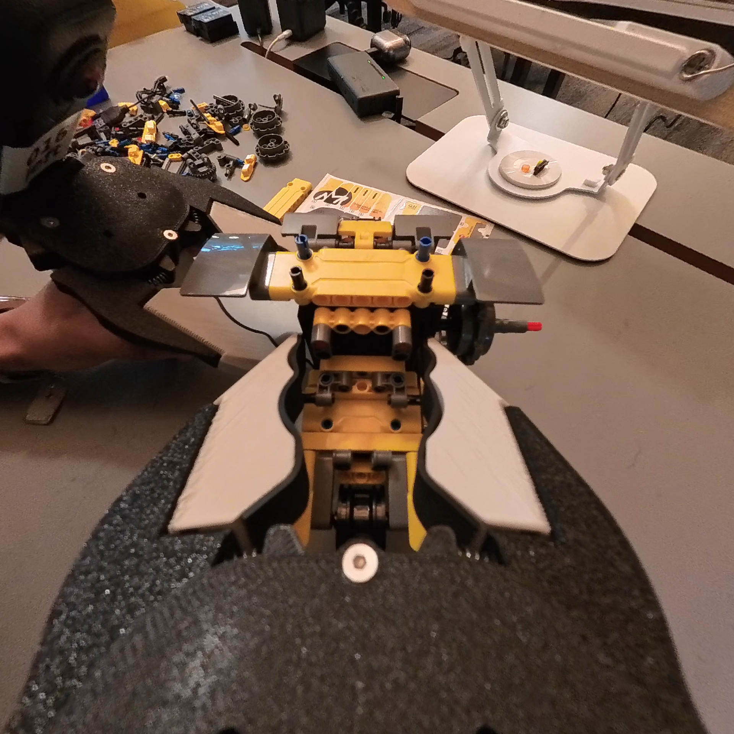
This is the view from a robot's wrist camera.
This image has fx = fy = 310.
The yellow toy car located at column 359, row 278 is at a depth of 12.1 centimetres.
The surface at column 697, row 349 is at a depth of 23.6 centimetres.
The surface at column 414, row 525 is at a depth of 11.4 centimetres.
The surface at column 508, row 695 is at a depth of 3.9 centimetres.
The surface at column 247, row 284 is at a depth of 11.1 centimetres.
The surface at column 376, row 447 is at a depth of 12.7 centimetres.
